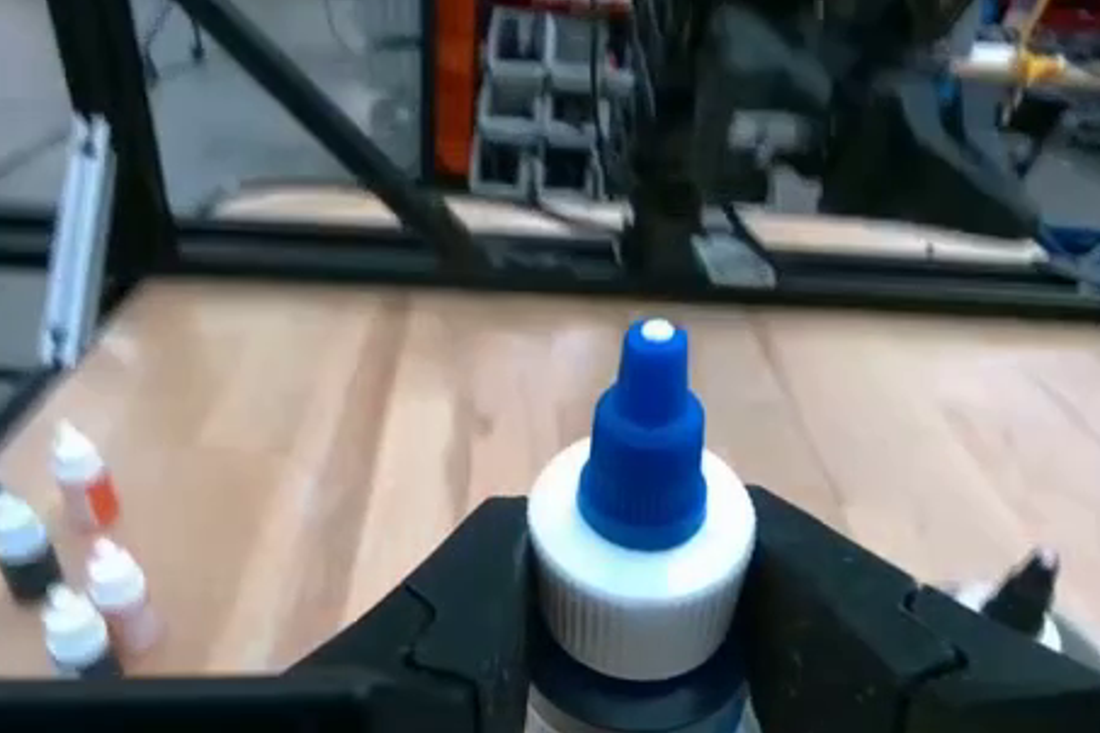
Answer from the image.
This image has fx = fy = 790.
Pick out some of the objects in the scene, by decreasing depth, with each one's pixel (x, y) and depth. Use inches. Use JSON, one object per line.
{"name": "white bottle with black tip", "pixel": [117, 591], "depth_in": 10.9}
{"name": "white bottle with black tip", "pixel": [76, 634], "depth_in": 10.4}
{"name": "white bottle with black tip", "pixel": [1023, 600], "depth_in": 7.9}

